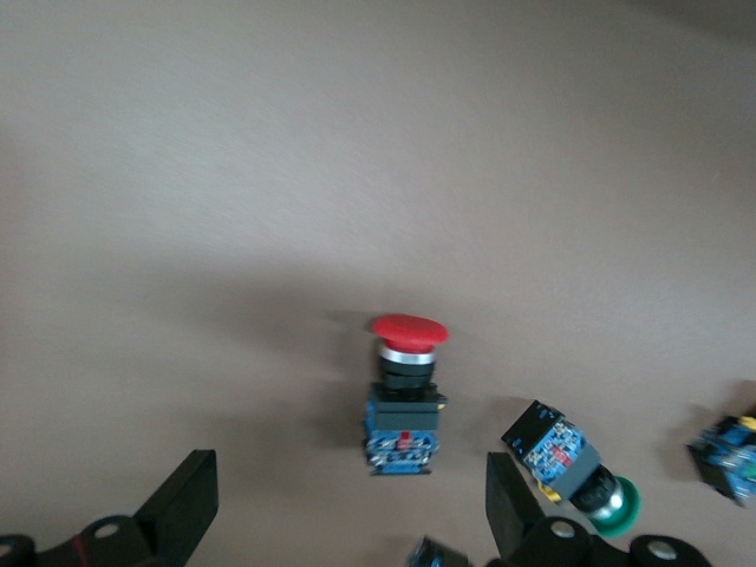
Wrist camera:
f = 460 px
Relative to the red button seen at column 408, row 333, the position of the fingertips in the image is lower.
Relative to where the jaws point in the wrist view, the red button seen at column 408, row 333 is 1.3 inches up.
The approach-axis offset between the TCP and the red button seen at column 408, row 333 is 3.0 inches.
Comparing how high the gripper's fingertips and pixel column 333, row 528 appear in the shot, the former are higher.
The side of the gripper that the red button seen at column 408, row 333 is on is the right.
